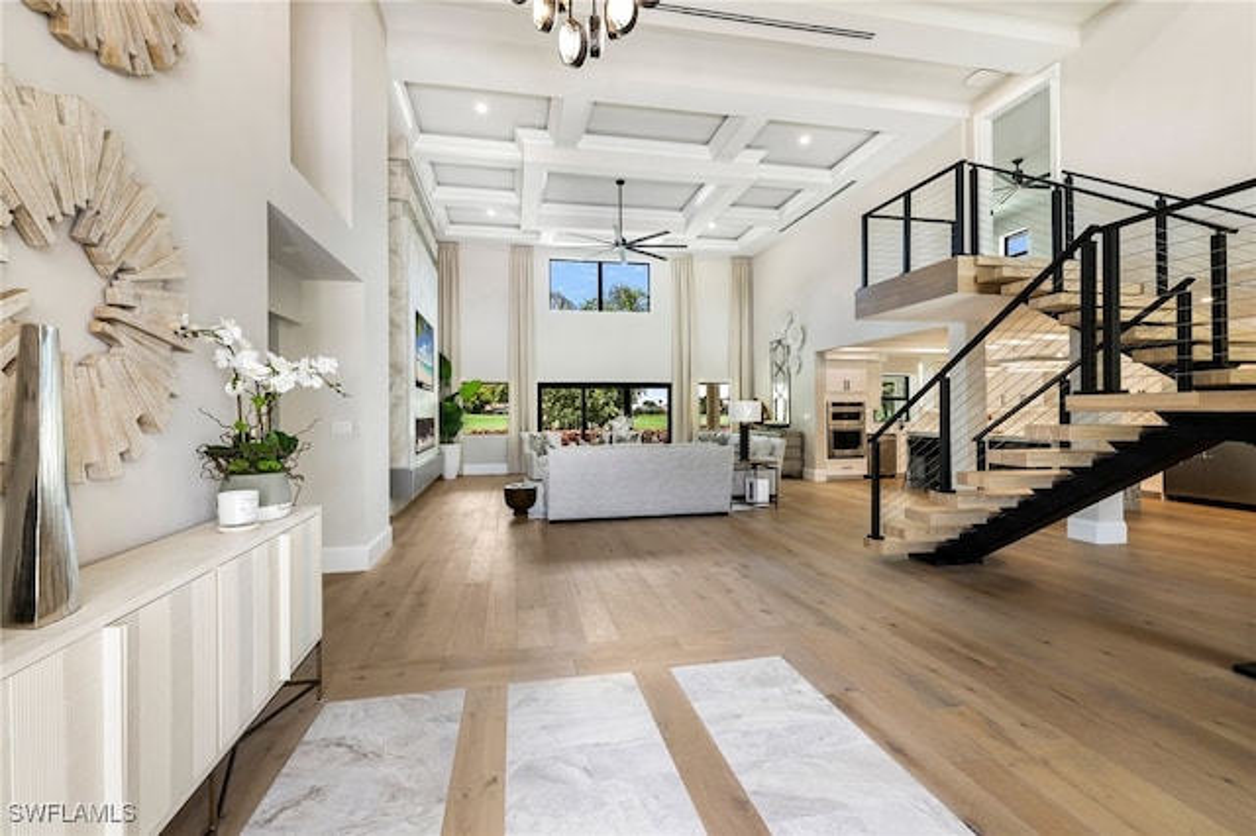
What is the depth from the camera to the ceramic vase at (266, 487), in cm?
217.8
